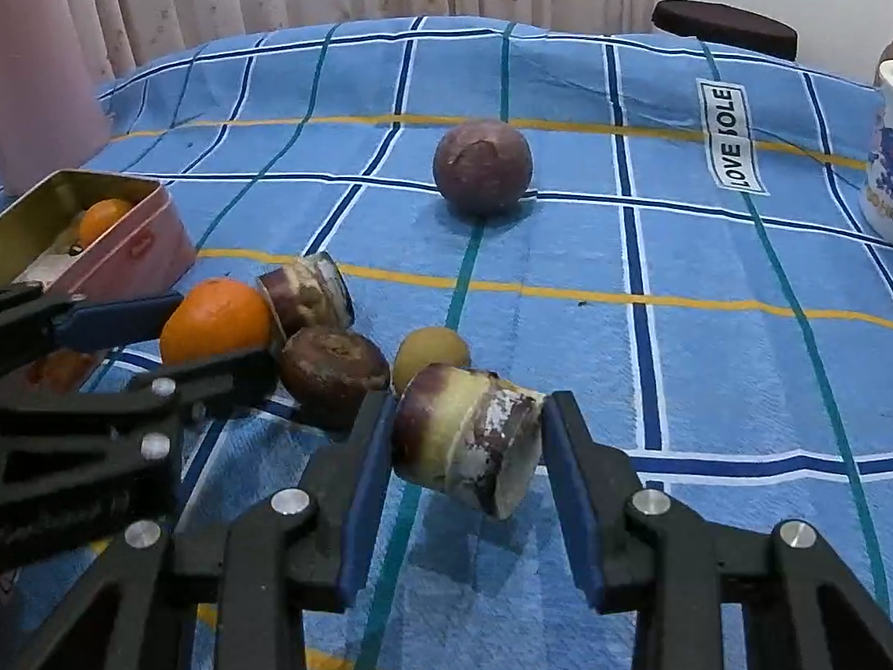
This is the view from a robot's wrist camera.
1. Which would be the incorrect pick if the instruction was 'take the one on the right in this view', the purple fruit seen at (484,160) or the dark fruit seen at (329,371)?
The dark fruit.
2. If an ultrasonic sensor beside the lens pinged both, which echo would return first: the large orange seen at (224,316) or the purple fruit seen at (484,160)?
The large orange.
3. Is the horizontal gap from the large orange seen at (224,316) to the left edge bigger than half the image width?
No.
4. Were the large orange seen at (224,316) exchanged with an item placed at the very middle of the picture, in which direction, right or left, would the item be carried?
Left.
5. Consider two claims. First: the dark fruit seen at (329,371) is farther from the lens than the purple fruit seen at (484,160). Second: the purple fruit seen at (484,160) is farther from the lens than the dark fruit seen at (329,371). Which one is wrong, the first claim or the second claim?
The first claim.
